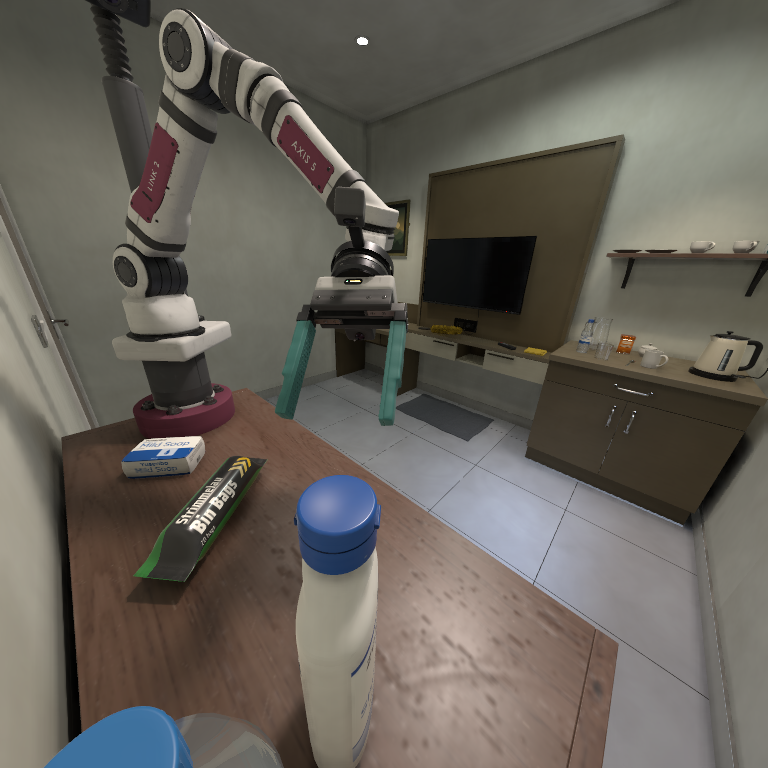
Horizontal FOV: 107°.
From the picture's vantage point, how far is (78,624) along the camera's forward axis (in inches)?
10.33

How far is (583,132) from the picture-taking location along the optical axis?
1877 millimetres

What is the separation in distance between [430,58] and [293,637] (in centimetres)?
307.0

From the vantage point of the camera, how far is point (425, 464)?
6.961 feet

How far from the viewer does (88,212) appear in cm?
177.5

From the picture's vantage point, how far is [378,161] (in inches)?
117.70

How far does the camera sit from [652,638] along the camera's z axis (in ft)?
3.802

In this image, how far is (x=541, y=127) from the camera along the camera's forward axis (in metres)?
2.016

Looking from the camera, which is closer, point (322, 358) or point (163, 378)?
point (163, 378)

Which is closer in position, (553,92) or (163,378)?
(163,378)

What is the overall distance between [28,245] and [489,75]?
10.721 ft

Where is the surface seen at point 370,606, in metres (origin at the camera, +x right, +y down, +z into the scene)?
(-0.007, 0.118, 0.151)

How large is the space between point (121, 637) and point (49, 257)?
2.507 meters

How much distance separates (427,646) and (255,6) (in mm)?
2874

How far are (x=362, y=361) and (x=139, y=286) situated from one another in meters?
3.469

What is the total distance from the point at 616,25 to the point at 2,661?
3.150 metres

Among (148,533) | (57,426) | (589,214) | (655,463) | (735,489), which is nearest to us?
(148,533)

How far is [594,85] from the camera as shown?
178.8cm

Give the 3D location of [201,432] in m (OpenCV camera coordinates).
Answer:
(-0.352, 0.094, 0.549)

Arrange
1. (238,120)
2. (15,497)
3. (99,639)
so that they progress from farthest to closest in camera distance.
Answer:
(238,120), (15,497), (99,639)

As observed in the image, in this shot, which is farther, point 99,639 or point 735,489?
point 735,489

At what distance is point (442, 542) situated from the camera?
13.92 inches

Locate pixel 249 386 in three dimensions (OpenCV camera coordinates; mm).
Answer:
(-1354, 25, 2864)
